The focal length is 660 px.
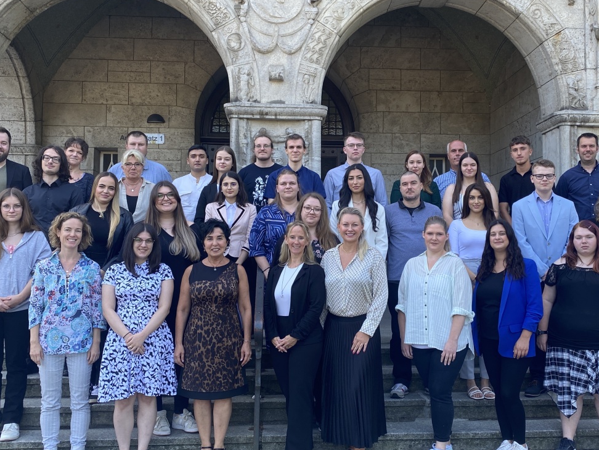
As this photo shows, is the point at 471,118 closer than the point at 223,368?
No

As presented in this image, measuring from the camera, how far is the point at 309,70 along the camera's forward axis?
7.66 metres

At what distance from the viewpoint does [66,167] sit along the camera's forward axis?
5.53 m

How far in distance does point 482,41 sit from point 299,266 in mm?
7293

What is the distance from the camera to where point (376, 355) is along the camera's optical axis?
459 centimetres

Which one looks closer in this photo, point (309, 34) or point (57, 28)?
point (309, 34)

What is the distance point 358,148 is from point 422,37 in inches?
229

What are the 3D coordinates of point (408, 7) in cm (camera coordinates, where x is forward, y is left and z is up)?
(1071, -179, 355)

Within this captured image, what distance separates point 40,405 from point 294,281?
2.08 m

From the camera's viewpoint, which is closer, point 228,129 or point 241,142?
point 241,142

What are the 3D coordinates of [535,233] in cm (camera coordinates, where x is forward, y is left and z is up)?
(544, -198, -7)

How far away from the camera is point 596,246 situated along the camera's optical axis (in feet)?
15.3

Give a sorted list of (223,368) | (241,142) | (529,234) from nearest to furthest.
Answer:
(223,368) → (529,234) → (241,142)

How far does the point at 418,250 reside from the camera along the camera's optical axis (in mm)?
5455

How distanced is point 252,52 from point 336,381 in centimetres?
441

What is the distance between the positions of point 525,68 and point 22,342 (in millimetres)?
7678

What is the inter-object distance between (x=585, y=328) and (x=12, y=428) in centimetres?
413

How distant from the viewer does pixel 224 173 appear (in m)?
5.32

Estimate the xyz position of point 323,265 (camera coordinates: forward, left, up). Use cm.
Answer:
(463, -17, -28)

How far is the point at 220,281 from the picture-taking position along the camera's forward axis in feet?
15.0

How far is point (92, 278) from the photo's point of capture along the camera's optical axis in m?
4.63

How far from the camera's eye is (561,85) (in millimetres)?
7778

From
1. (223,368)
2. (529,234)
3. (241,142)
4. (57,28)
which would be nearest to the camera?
(223,368)
